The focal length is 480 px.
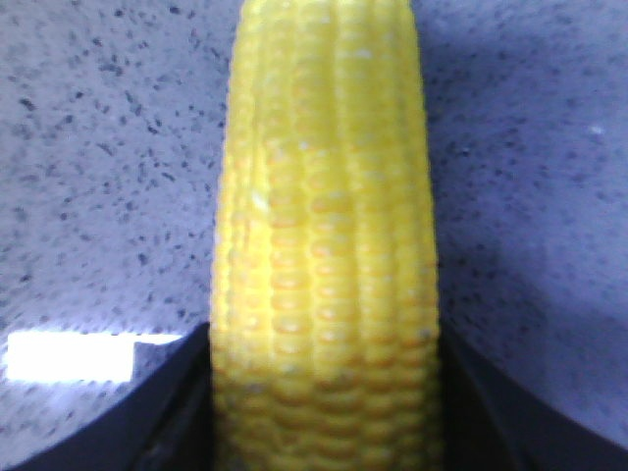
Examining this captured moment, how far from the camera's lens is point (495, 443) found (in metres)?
0.07

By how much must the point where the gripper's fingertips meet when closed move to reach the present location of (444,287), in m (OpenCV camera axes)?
(0.036, -0.014, 0.025)

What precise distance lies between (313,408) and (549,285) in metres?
0.10

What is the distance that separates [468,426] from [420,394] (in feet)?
0.04

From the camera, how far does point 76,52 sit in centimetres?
13.9

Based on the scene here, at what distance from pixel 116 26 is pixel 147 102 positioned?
0.076ft

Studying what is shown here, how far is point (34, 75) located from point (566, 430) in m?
0.15

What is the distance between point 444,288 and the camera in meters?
0.14

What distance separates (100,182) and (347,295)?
0.09m

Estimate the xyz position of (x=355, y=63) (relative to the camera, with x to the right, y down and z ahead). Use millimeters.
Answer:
(8, -30, 91)

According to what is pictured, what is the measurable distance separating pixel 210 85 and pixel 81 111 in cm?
3.7

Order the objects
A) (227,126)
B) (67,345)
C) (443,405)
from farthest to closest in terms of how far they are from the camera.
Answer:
1. (67,345)
2. (227,126)
3. (443,405)

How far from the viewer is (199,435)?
7.0 centimetres

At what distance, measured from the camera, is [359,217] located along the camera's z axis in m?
0.09

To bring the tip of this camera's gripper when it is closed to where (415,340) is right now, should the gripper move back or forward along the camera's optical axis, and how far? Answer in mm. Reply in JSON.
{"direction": "back", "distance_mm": 30}

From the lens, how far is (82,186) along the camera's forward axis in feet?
0.46

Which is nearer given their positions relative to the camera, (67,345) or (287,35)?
(287,35)

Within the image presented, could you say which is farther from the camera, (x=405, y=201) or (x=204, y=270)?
(x=204, y=270)

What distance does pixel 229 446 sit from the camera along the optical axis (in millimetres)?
76

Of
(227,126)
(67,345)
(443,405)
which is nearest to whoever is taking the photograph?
(443,405)

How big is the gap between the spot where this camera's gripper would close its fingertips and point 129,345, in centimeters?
6.0

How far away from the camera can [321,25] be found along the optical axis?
9.3cm

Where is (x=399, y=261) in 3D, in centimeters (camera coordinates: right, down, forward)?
(1.6, 0.7, 8.7)

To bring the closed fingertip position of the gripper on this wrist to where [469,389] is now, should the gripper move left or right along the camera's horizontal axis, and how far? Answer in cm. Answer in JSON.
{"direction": "right", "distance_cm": 2.3}

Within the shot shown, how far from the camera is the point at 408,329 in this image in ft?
0.28

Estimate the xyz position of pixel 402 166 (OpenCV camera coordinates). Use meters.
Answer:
(0.017, -0.011, 0.090)
